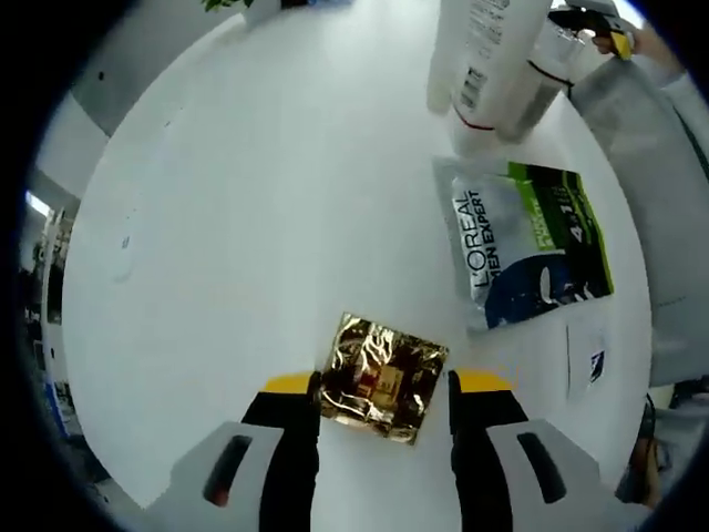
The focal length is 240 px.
The range from the camera to the white round table at (x=244, y=222) is 144 mm.
The z-distance from the camera to the crinkled gold foil sachet at (x=383, y=377) is 121 mm.
Seen from the camera, the spot at (x=240, y=388) lies at a depth of 119 mm.
